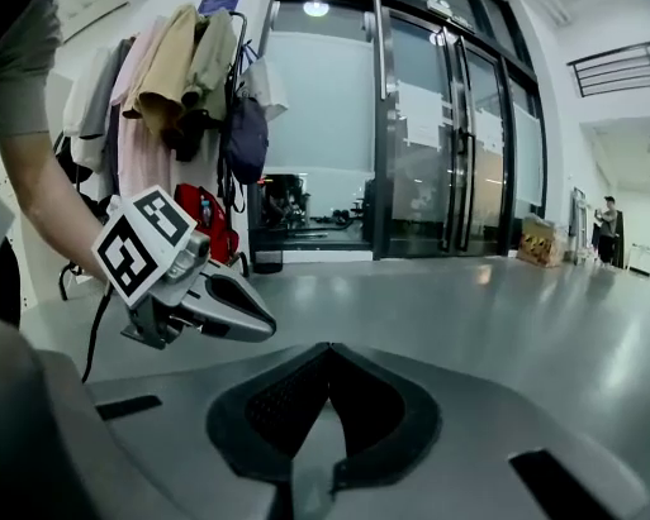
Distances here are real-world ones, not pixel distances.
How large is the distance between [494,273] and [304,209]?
1573mm

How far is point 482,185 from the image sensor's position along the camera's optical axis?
4.954ft

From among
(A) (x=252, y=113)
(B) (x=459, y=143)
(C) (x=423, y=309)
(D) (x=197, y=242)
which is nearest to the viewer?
(D) (x=197, y=242)

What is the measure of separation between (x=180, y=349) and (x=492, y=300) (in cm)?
136.8

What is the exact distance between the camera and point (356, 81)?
1.178 m

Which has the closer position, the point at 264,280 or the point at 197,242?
the point at 197,242

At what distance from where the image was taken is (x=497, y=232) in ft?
5.543

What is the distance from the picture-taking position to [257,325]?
20.0 centimetres

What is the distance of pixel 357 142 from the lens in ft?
4.349

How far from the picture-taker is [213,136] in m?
0.887

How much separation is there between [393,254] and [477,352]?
3.649 feet

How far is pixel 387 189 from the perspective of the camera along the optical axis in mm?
1389

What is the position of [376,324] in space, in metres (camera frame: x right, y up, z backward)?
(0.192, -0.243, -0.687)

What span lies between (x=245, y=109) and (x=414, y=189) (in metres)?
1.361

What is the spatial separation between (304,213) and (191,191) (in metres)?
0.855

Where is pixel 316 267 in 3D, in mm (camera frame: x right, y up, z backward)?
(-61, -52, -1307)

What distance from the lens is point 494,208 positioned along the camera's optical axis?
5.259ft

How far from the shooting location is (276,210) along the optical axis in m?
1.402

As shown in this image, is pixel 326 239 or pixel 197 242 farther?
pixel 326 239

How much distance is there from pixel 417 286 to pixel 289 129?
4.536 ft

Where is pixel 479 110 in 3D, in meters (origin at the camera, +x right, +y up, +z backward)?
(1.560, 1.502, -1.291)

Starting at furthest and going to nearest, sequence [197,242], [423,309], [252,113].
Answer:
[423,309] > [252,113] > [197,242]

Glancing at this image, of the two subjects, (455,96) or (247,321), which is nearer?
(247,321)
